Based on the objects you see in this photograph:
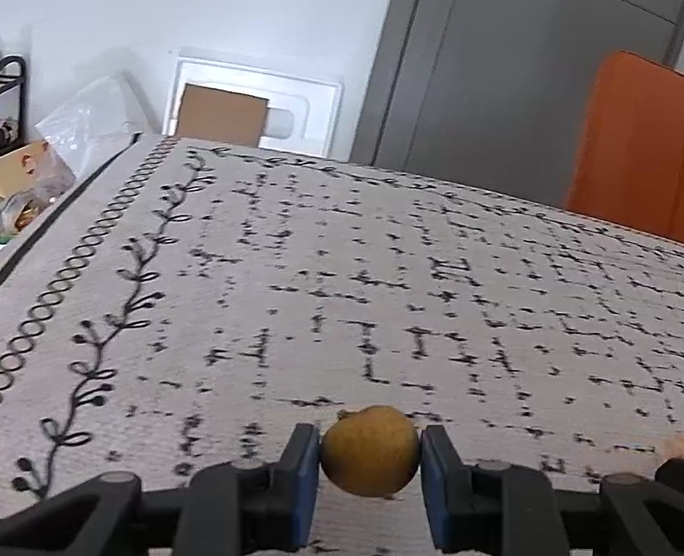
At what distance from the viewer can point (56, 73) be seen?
152.7cm

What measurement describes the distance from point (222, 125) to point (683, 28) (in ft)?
4.578

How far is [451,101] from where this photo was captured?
5.276ft

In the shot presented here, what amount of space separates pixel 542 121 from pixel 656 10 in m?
0.514

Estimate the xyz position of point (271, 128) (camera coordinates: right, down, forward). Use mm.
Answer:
(-199, -418, 1620)

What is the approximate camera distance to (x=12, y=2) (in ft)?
4.616

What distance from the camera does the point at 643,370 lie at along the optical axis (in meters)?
0.285

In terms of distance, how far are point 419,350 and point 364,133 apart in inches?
57.40

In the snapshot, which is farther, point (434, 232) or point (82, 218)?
point (434, 232)

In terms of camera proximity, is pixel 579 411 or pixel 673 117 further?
pixel 673 117

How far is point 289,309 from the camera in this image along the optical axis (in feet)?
0.888

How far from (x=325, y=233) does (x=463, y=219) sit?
119mm

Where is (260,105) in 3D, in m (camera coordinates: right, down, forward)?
(-0.222, -0.467, 1.562)

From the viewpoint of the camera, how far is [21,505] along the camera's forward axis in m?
0.150

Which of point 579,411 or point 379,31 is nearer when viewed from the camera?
point 579,411

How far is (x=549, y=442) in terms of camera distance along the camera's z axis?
0.222 metres

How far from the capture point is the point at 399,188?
43.5 centimetres
